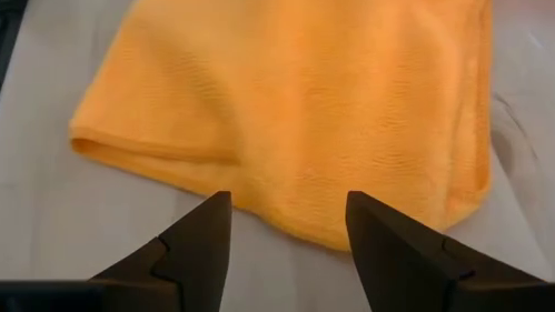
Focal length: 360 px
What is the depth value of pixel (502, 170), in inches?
around 6.0 in

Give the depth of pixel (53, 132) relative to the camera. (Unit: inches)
around 6.9 in

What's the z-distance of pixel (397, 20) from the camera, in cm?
around 17.6 cm

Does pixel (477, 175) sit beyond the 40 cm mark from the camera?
no

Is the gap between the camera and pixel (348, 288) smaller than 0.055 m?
no

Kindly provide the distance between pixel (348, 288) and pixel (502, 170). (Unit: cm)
around 8.1 cm

